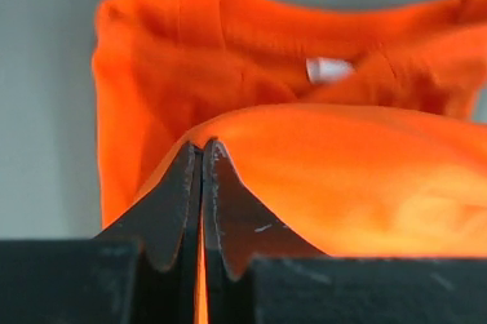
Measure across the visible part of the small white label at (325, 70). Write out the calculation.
True size ~ 2.5 cm
Edges: (306, 70), (352, 70)
Size in pixels = 352 - 306 = 46 px
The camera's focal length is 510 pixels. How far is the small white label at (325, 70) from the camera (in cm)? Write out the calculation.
Depth = focal length * true size / size in pixels = 510 * 2.5 / 46 = 27.7 cm
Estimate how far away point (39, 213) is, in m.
0.232
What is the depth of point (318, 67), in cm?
25.7
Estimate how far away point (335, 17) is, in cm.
26.0
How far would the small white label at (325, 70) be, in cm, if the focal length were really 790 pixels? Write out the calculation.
Depth = focal length * true size / size in pixels = 790 * 2.5 / 46 = 42.9 cm
